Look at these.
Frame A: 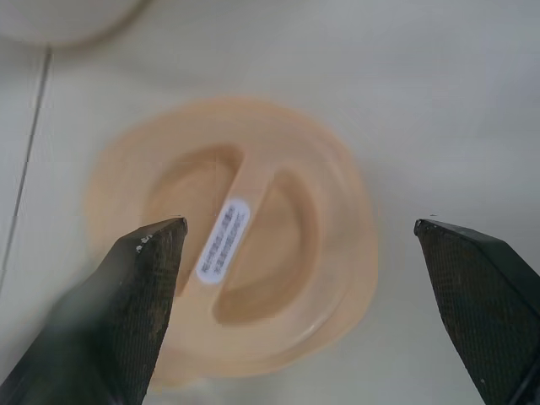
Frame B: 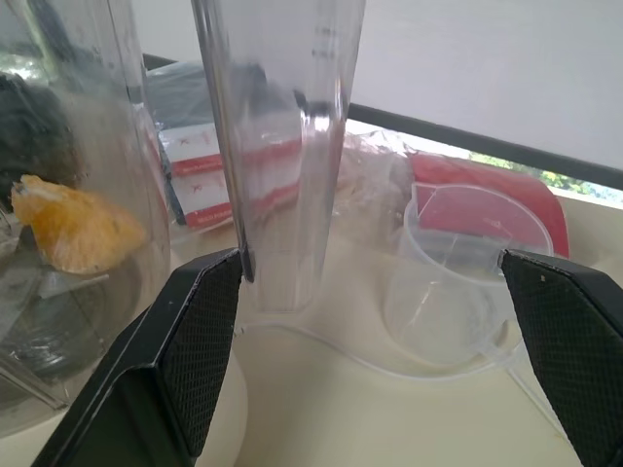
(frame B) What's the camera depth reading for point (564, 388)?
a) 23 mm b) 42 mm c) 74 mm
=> c
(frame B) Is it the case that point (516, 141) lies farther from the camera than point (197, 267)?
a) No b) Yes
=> b
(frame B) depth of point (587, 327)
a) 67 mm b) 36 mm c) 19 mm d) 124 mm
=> a
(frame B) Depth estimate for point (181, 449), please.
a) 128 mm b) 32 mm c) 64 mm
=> c
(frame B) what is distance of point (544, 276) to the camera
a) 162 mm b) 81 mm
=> b
